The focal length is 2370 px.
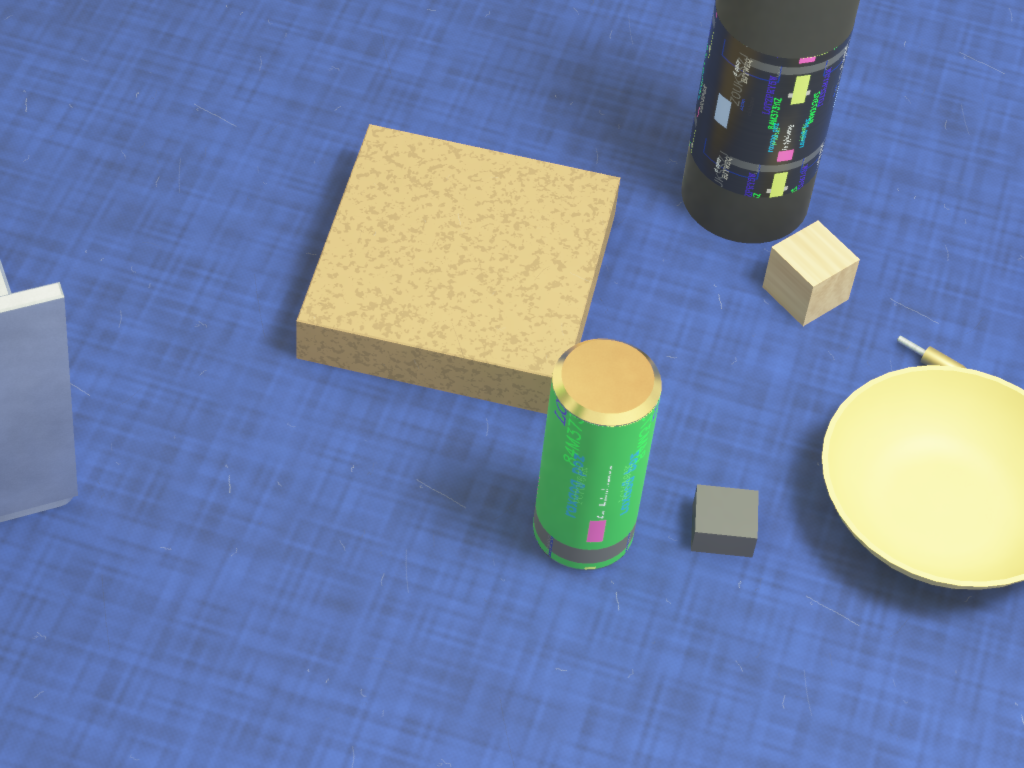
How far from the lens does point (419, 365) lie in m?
1.28

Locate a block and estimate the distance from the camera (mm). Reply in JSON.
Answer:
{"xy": [724, 521], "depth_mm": 1233}

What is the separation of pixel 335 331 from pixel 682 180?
0.818 ft

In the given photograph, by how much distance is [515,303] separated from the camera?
4.241ft

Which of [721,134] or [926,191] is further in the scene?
[926,191]

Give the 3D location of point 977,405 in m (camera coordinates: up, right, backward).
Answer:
(-0.012, 0.253, -1.286)

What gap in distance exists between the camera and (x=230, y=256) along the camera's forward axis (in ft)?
4.41

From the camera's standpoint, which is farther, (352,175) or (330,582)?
(352,175)

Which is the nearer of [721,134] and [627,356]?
[627,356]

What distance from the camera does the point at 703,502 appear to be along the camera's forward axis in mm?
1240

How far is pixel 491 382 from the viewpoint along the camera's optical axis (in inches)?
50.36

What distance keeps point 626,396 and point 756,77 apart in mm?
234

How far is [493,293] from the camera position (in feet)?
4.25

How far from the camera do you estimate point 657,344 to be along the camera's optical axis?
1.33 m

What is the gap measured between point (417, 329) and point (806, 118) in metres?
0.24

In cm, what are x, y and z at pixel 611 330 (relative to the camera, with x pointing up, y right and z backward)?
(3.0, 5.6, -133.0)

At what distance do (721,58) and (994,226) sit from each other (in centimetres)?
22.2

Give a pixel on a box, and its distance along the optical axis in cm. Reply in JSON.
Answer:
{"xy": [457, 268], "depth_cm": 130.5}

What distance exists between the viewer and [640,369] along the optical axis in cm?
114.3
